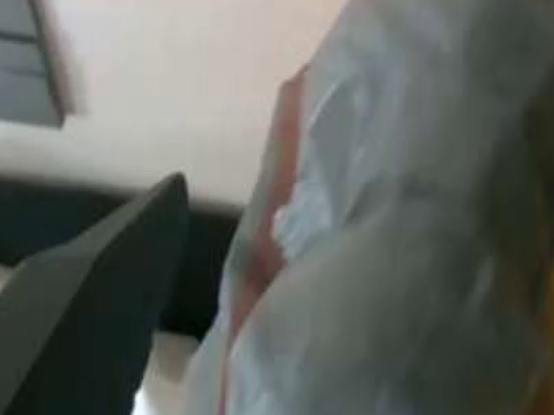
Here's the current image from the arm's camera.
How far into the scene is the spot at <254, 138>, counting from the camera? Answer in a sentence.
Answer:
The spot at <254, 138> is at a depth of 0.589 metres.
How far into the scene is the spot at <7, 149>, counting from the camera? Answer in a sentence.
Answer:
The spot at <7, 149> is at a depth of 0.647 metres.
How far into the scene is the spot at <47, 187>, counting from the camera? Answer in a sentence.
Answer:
The spot at <47, 187> is at a depth of 0.677 metres.
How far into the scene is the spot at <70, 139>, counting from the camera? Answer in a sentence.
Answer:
The spot at <70, 139> is at a depth of 0.625 metres.
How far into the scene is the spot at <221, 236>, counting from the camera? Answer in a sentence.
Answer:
The spot at <221, 236> is at a depth of 0.679 metres.
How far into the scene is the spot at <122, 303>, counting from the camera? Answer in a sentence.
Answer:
The spot at <122, 303> is at a depth of 0.108 metres.
